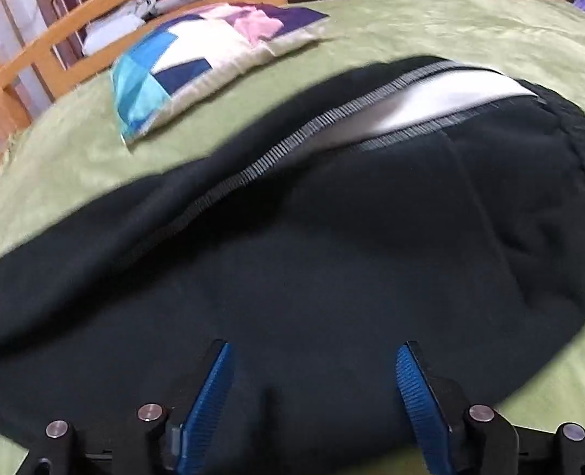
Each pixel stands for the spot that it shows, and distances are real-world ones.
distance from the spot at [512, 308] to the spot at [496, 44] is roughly 485 millimeters
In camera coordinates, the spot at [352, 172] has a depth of 202 millimeters.
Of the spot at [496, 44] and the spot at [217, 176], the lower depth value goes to the spot at [217, 176].
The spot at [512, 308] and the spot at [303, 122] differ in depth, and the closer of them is the spot at [512, 308].
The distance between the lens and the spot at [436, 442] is 66 millimeters.
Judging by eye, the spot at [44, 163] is 521 millimeters from the camera.
